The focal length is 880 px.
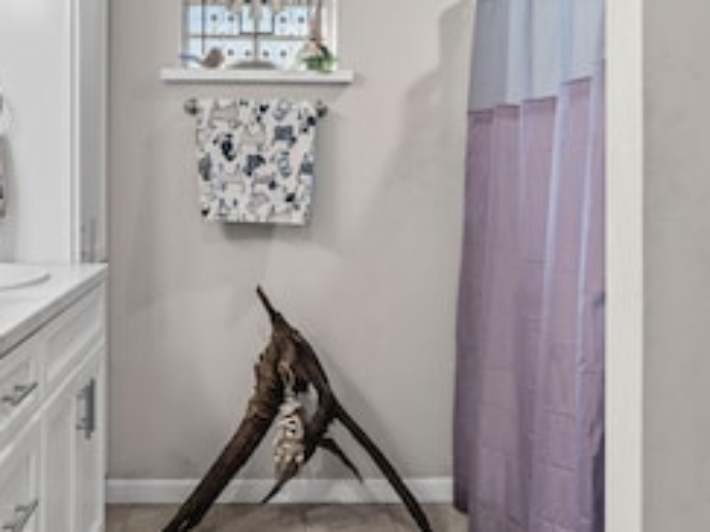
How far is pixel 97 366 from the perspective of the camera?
8.48 ft

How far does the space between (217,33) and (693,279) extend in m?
2.18

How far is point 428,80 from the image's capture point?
10.3 feet

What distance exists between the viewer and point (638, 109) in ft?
4.49

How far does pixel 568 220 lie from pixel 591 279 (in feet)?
0.94

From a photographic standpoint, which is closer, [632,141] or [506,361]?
[632,141]

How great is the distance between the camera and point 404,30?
312 cm

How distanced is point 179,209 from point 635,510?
6.71ft

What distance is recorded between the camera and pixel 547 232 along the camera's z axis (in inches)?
93.3

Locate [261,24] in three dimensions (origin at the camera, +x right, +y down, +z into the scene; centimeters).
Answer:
(-34, -88, 312)

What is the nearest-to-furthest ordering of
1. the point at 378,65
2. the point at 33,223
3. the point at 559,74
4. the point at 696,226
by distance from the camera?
the point at 696,226
the point at 559,74
the point at 33,223
the point at 378,65

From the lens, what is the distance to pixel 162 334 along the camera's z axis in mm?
3141

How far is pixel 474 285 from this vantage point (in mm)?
2976

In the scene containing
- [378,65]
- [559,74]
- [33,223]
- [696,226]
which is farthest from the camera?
[378,65]

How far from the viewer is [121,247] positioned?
10.1ft

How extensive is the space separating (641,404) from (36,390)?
117 cm

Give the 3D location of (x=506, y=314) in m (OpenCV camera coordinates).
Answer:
(0.44, 0.13, 2.73)

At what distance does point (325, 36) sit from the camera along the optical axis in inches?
123

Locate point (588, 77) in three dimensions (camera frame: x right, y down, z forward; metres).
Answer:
(0.54, -0.45, 2.09)

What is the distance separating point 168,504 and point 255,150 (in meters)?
1.29

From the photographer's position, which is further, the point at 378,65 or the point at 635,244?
the point at 378,65

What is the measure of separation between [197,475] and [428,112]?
1.53m

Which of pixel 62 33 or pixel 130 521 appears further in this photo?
pixel 130 521
